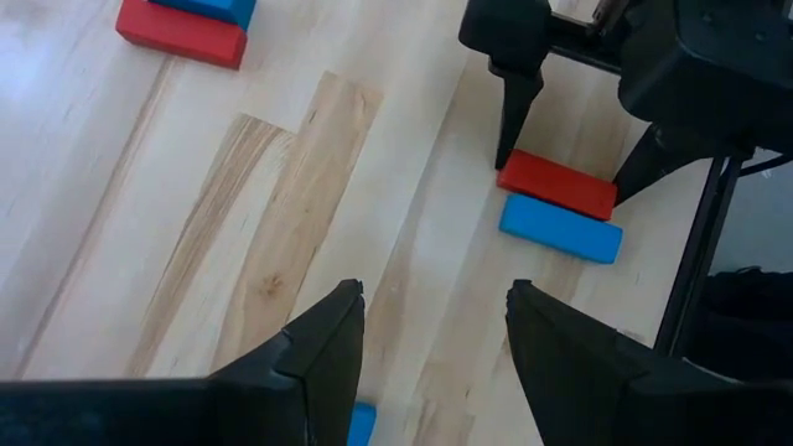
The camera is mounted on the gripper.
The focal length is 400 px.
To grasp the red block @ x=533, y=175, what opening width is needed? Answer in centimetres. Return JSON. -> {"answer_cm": 2.5}
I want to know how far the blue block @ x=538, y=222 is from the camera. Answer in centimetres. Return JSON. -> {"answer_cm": 25.5}
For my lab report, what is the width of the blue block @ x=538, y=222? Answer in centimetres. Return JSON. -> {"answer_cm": 2.5}
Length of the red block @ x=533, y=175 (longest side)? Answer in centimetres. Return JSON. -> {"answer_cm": 7.5}
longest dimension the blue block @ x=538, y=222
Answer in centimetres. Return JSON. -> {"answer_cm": 7.8}
